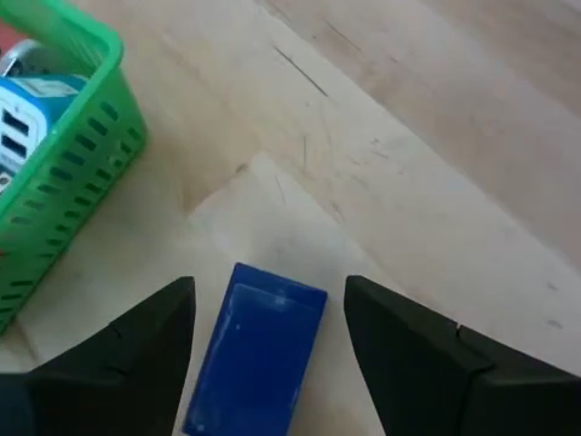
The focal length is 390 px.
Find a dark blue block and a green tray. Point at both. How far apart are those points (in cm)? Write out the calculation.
Dark blue block: pixel (258, 351), depth ~ 13.2 cm
Green tray: pixel (53, 182), depth ~ 13.5 cm
Difference across the image ~ 9.1 cm
Depth difference = 13.5 - 13.2 = 0.3 cm
Distance = sqrt(difference across the image**2 + depth difference**2) = sqrt(9.1**2 + 0.3**2) = 9.1 cm
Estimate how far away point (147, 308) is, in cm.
8.2
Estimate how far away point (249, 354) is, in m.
0.13
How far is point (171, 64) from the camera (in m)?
0.18
